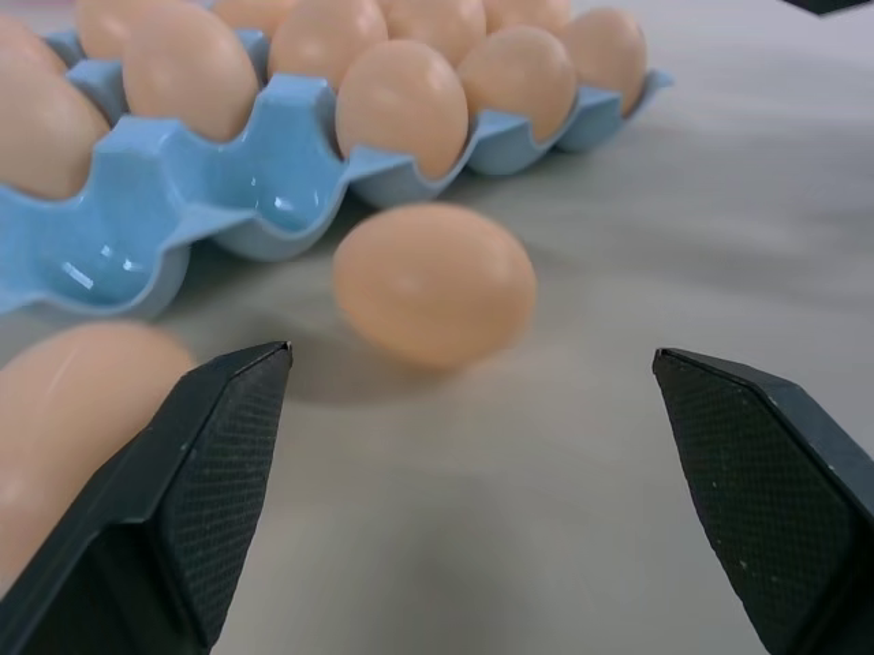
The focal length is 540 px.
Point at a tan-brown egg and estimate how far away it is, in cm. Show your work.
Pixel: (434, 283)
Edges: (335, 286), (536, 286)
Span in the image = 536 - 335 = 201 px
True span: about 5.2 cm
Distance from the camera = focal length * true span / span in the image = 540 * 5.2 / 201 = 14.0 cm
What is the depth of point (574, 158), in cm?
23.5
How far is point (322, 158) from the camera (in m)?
0.172
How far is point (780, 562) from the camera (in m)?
0.067
